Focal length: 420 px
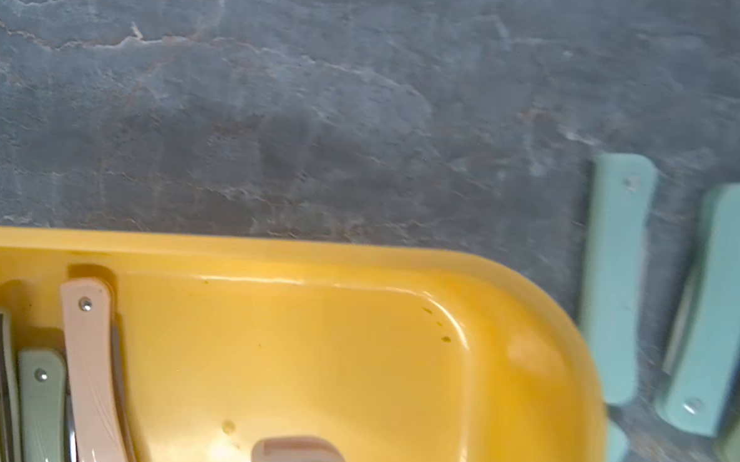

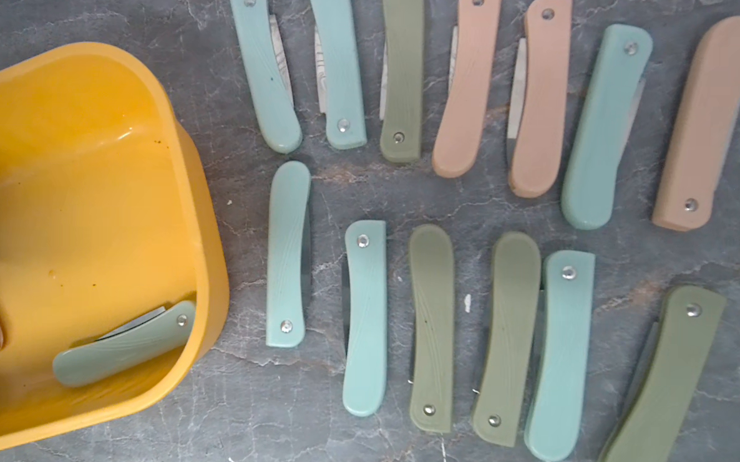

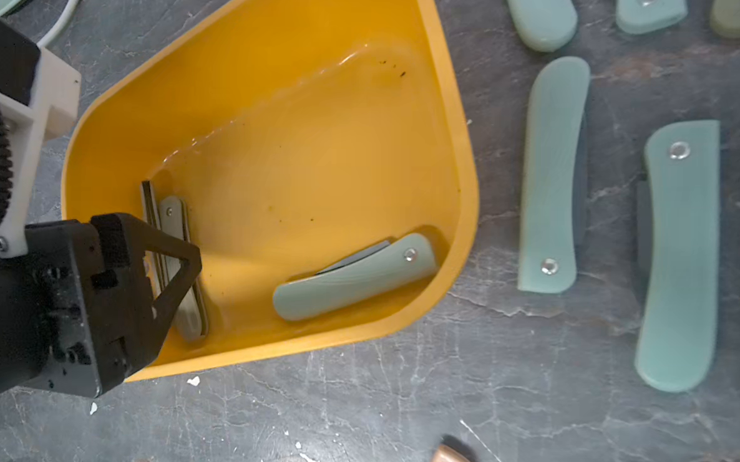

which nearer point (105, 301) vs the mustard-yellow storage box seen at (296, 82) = point (105, 301)
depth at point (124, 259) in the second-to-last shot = 0.24 m
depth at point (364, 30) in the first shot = 0.19 m
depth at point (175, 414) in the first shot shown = 0.18 m
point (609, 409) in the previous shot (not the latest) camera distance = 0.23 m
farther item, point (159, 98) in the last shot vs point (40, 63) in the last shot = point (159, 98) in the last shot
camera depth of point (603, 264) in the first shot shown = 0.19 m
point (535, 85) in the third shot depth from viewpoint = 0.23 m
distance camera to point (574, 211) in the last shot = 0.22 m
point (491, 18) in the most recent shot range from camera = 0.24 m
